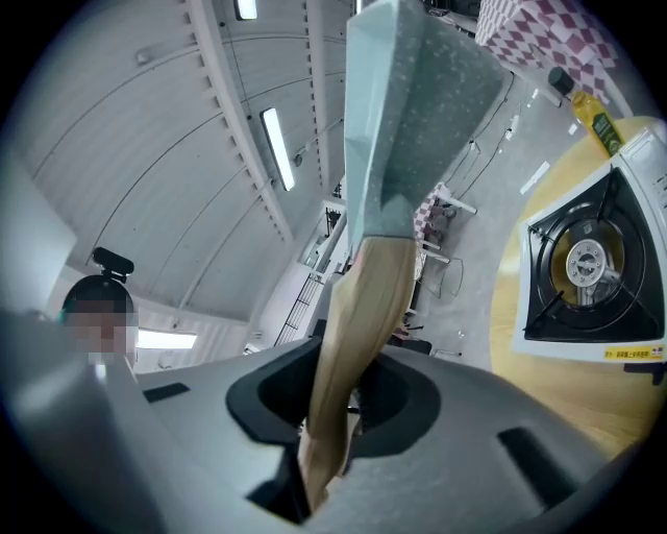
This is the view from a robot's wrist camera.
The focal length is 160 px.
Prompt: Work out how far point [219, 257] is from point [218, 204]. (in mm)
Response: 725mm

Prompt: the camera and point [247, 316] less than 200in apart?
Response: yes

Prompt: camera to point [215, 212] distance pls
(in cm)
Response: 160.8cm

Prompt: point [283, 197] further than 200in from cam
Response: no

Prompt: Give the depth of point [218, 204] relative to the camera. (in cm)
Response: 160.8cm

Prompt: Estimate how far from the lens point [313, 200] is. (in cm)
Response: 405.4cm

